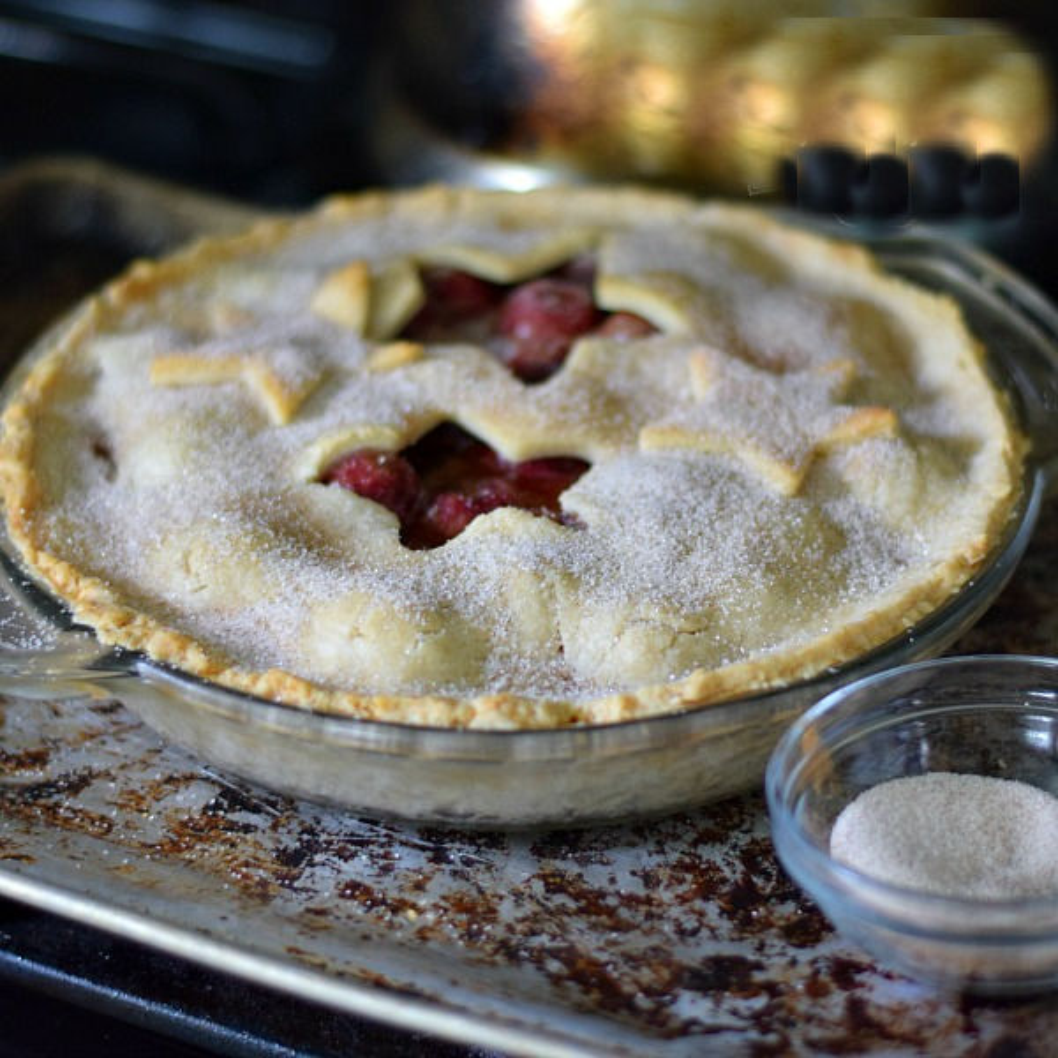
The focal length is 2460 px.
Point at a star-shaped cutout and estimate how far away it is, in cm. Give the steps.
Position in the image: (767, 417)
Opposite edges: (646, 425), (896, 418)
Size in the image = sqrt((896 - 646)^2 + (425 - 418)^2) = 250 px
Actual size ≈ 6.2 cm
Distance from the camera = focal length * actual size / size in the image = 2460 * 6.2 / 250 = 61.0 cm
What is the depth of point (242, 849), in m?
0.55
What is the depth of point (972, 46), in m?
0.74
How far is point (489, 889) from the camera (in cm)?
54.0
